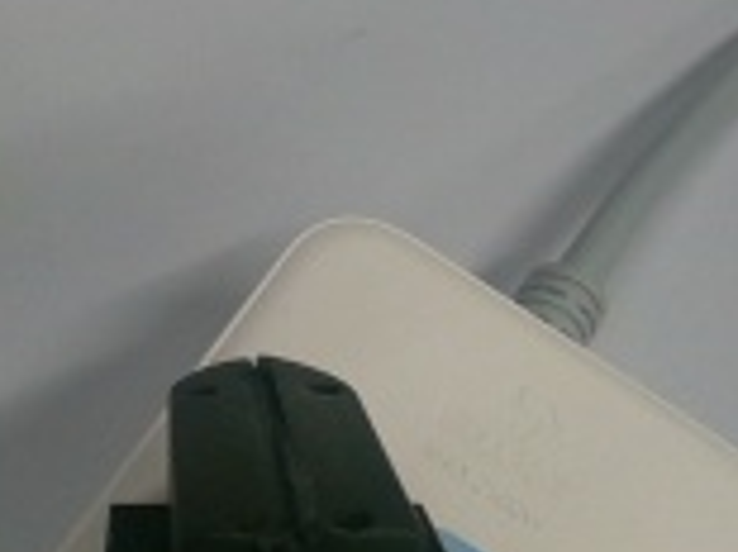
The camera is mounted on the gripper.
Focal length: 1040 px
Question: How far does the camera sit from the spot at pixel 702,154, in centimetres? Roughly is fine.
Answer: Close to 20 cm.

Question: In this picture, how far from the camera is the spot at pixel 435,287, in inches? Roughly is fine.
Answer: The camera is 5 in from the spot at pixel 435,287.

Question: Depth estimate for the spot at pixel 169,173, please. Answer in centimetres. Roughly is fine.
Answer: Roughly 16 cm from the viewpoint.

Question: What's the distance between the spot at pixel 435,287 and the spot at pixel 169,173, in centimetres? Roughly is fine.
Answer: roughly 5 cm

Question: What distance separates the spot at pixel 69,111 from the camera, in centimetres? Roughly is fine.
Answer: About 16 cm from the camera.

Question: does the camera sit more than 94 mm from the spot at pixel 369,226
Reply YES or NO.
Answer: YES.

